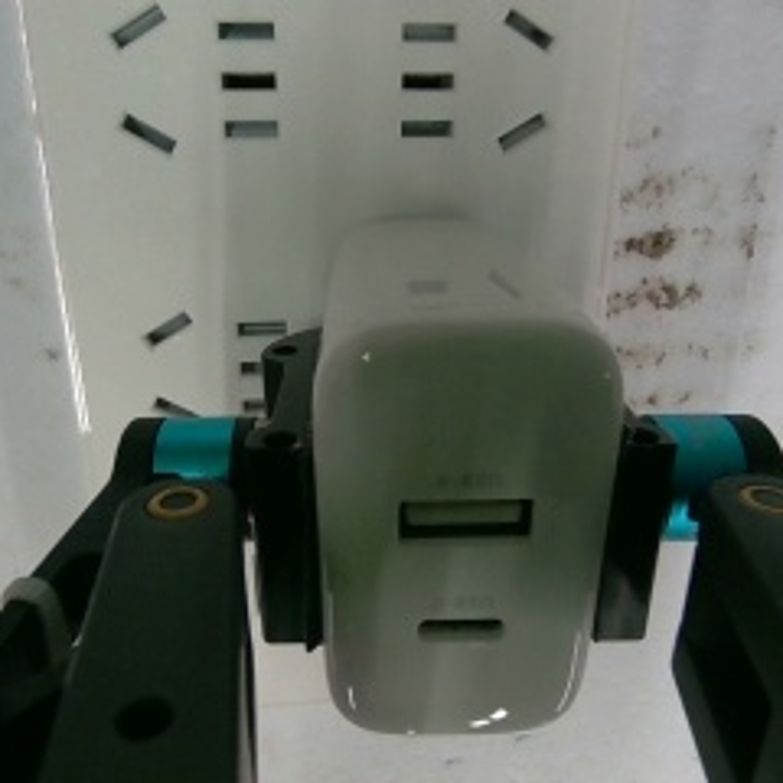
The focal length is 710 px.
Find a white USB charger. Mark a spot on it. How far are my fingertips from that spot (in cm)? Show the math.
Where the fingertips would meet: at (417, 432), depth ≈ 11.2 cm
White USB charger: at (464, 539), depth ≈ 7.4 cm
Ahead = object depth − fingertip depth = 7.4 − 11.2 = -3.8 cm
Right of the fingertips ≈ 0.2 cm
Down from the fingertips ≈ 0.9 cm
Distance = √(ahead² + right² + down²) = √((-3.8)² + 0.2² + 0.9²) = 3.9 cm
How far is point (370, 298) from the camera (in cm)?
7.3
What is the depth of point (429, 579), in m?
0.076
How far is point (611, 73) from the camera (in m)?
0.102
